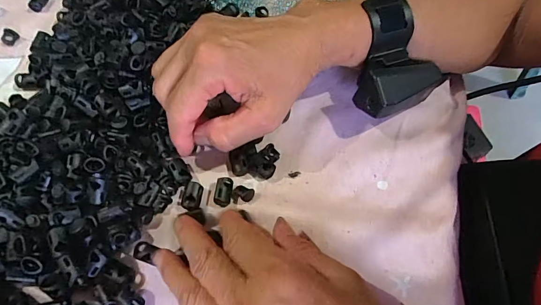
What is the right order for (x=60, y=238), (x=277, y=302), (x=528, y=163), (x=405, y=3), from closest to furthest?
(x=277, y=302)
(x=60, y=238)
(x=405, y=3)
(x=528, y=163)

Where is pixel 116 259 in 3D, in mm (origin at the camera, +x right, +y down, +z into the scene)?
(-107, 74, 254)

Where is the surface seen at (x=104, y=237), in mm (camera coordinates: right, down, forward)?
(-114, 58, 252)

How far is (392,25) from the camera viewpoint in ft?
0.908

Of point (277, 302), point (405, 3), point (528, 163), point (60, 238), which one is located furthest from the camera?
point (528, 163)

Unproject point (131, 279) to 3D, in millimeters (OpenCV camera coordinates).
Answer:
(-95, 88, 253)

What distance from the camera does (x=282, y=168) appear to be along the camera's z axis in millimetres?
289

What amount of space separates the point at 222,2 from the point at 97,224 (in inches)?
9.10

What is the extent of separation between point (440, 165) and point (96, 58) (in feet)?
0.928

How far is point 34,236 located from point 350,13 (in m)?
0.267

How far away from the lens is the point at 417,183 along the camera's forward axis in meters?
0.284

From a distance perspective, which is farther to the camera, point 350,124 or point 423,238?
point 350,124

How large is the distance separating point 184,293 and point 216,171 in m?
0.102

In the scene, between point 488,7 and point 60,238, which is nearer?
point 60,238

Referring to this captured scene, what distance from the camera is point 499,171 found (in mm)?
392

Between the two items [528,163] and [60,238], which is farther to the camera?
[528,163]

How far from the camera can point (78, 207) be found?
0.826ft

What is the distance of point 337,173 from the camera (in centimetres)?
29.0

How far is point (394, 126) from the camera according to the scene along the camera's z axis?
0.305m

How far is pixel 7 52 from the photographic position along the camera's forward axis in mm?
334

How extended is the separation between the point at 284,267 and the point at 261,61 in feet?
0.422

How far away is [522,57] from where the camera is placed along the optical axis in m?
0.331

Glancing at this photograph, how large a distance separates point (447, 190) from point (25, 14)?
0.411m
